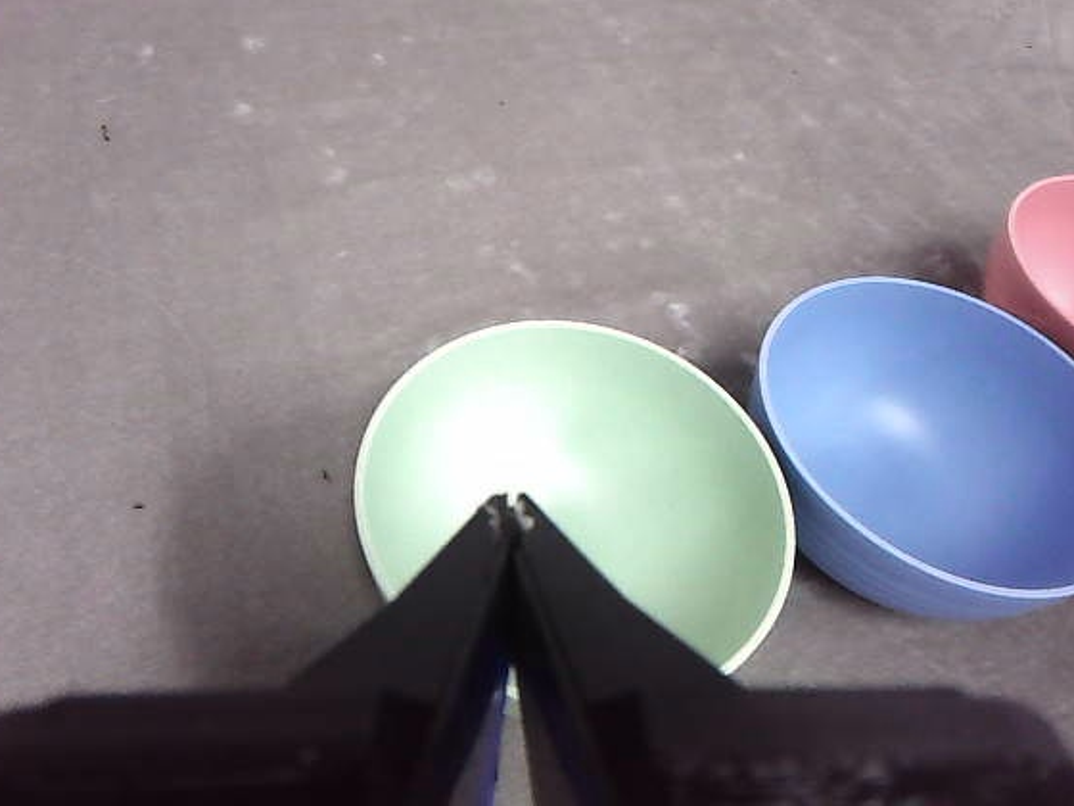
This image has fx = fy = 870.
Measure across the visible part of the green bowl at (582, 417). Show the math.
True span ≈ 14.9 cm
Opposite edges: (367, 433), (792, 527)
Apparent span = √((792 − 367)² + (527 − 433)²) = 435 px
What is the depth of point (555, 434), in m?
0.368
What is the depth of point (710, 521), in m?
0.332
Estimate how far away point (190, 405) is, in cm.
38.7
